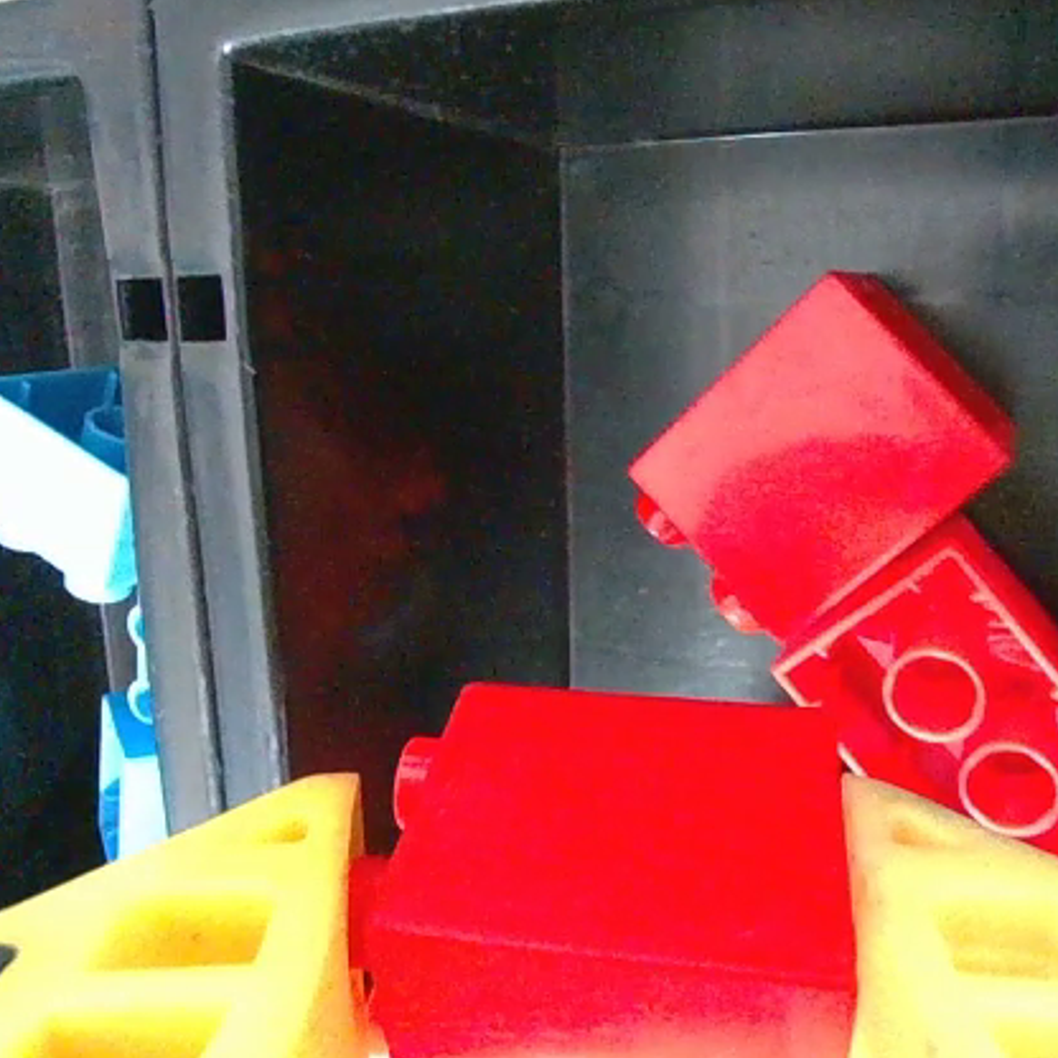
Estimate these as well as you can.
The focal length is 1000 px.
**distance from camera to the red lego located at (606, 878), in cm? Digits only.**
7.4

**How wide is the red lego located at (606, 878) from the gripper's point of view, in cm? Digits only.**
3.6

